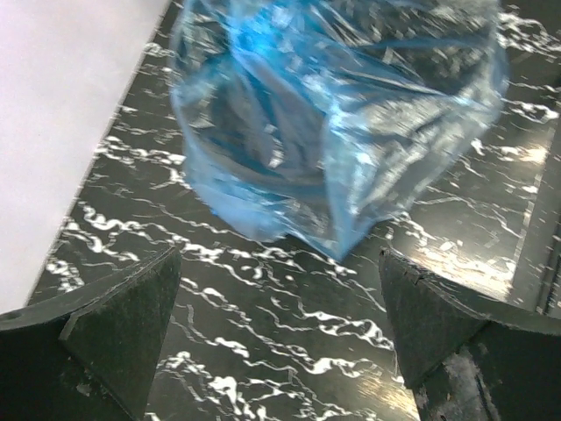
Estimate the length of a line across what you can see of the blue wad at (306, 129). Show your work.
True size ≈ 20.6 cm
Opposite edges: (182, 129), (484, 129)
Size in the image = 484 - 182 = 302 px
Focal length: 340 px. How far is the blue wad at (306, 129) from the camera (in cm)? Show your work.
Distance = focal length · true size / size in the image = 340 · 20.6 / 302 = 23.2 cm
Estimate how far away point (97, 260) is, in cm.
58.9
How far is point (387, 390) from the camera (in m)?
0.41
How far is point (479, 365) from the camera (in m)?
0.07
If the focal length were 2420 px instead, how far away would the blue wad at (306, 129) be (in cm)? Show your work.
Distance = focal length · true size / size in the image = 2420 · 20.6 / 302 = 165.1 cm
